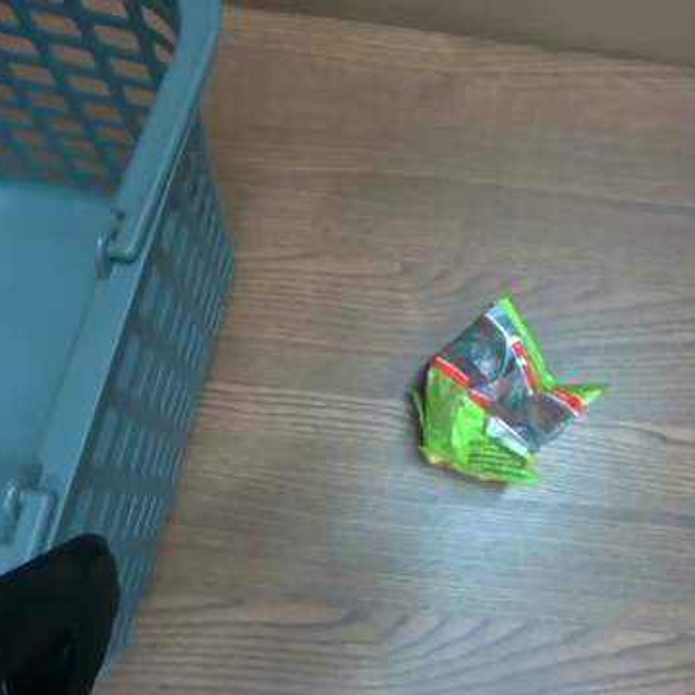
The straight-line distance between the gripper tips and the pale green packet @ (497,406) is 39.1 centimetres.
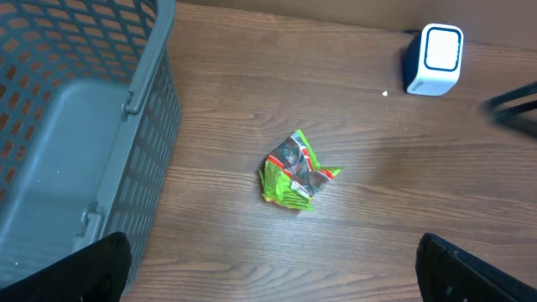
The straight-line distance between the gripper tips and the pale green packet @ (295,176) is 39.0 centimetres.
